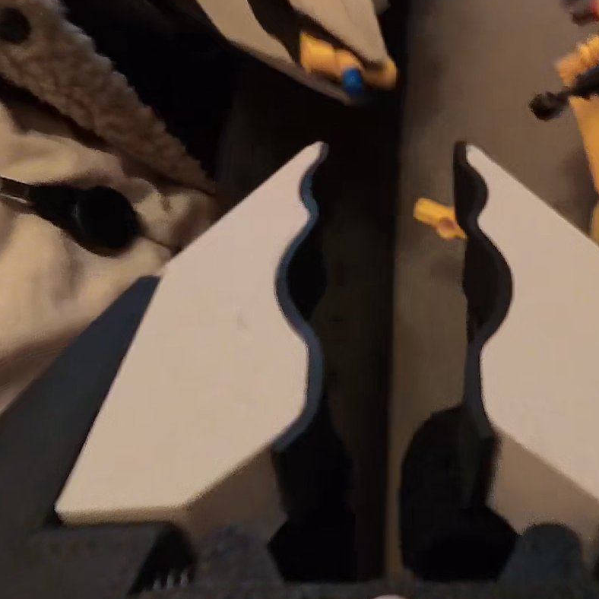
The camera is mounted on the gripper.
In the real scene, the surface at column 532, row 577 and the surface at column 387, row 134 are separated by 210 mm, point to point.
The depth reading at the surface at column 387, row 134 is 244 mm.
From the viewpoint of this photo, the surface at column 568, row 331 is 80 mm away.
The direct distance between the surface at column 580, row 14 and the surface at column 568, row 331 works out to 140 mm.
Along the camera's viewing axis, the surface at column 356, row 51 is 151 mm out.
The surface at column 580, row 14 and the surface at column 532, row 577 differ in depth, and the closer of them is the surface at column 532, row 577.
